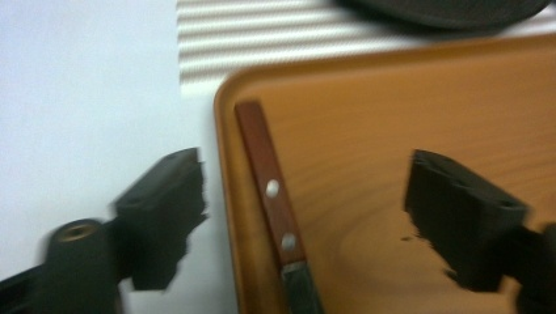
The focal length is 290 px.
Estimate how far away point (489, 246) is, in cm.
6.5
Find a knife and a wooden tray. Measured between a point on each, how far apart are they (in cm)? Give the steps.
Knife: pixel (302, 293), depth ≈ 11.4 cm
Wooden tray: pixel (456, 100), depth ≈ 19.0 cm
Gap in the image plane ≈ 14.5 cm
Depth gap = 19.0 - 11.4 = 7.6 cm
Straight-line distance = sqrt(gap in the image plane^2 + depth gap^2) = sqrt(14.5^2 + 7.6^2) = 16.4 cm
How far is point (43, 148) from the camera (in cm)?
16.3
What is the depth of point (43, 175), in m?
0.154
